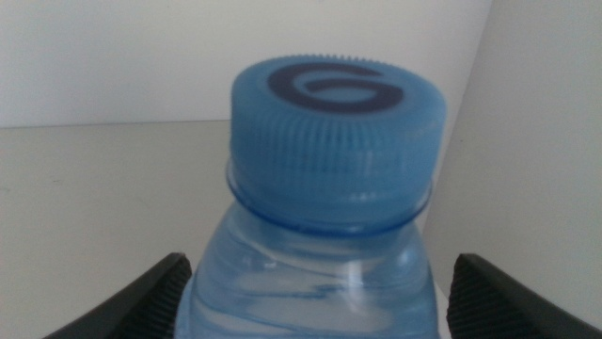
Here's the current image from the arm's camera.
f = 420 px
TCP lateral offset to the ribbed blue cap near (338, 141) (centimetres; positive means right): 2.7
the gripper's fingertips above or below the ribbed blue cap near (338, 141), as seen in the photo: below
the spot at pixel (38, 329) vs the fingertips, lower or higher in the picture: lower
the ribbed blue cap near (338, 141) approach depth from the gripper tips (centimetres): 28.1
